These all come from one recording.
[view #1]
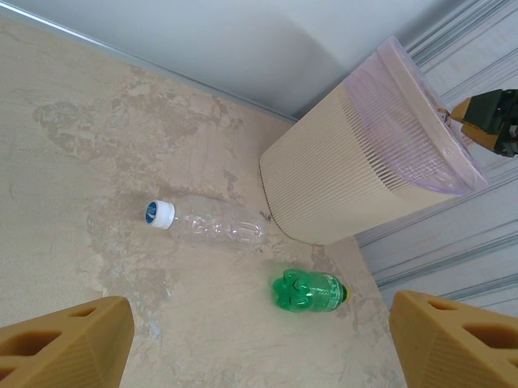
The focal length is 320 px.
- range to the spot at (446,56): 73 centimeters
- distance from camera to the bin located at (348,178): 46 centimeters
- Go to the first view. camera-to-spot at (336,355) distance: 51 centimeters
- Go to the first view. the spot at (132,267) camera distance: 34 centimeters
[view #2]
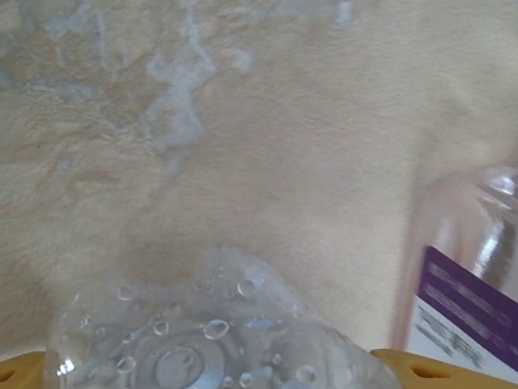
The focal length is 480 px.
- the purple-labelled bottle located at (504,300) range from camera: 11 centimeters
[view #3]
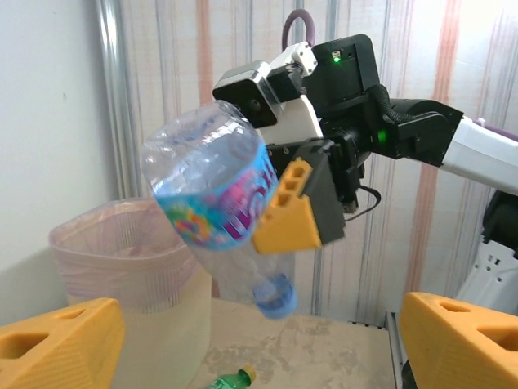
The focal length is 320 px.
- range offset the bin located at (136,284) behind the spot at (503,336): 41 centimeters
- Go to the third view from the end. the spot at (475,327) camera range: 7 centimeters
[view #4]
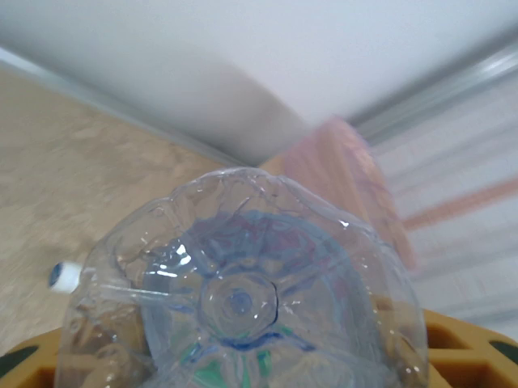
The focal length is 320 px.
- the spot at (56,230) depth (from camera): 38 centimeters
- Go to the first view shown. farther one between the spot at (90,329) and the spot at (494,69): The spot at (494,69)
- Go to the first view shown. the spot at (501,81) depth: 66 centimeters
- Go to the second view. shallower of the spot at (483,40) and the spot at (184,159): The spot at (184,159)
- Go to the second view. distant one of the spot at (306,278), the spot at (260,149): The spot at (306,278)
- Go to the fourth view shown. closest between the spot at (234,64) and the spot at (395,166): The spot at (234,64)
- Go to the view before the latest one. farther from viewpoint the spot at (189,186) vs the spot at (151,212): The spot at (151,212)
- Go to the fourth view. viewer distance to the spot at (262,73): 65 centimeters
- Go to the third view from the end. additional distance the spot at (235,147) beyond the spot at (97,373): 3 centimeters
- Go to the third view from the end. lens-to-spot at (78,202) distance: 9 centimeters
